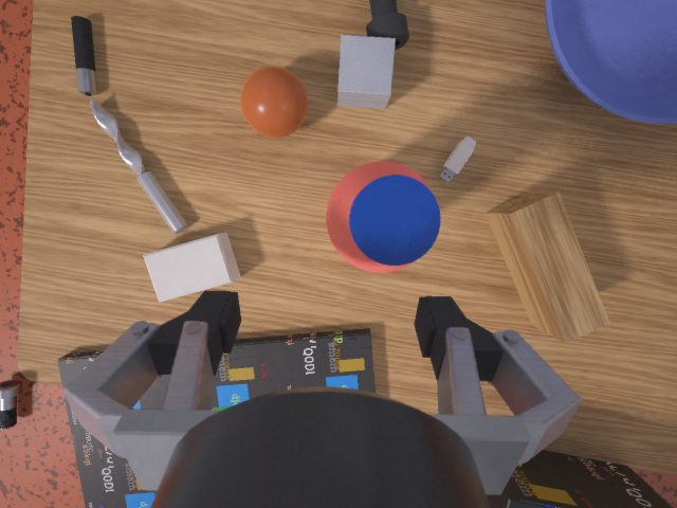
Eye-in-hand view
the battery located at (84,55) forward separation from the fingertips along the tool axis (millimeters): 160
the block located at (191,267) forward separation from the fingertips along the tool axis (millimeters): 95
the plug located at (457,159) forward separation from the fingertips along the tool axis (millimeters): 134
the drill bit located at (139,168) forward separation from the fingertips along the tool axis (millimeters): 132
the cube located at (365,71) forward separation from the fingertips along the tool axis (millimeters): 133
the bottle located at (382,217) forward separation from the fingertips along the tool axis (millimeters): 10
